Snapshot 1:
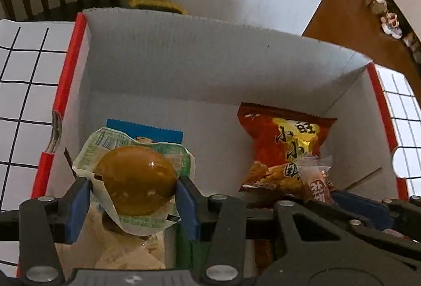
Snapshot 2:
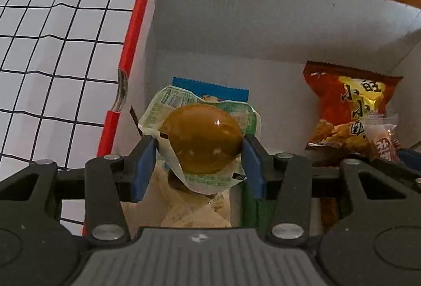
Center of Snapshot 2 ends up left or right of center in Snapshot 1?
Left.
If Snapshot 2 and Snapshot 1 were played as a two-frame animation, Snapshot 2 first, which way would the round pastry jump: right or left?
Left.
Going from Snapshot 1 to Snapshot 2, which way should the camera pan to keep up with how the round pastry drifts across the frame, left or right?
Right.
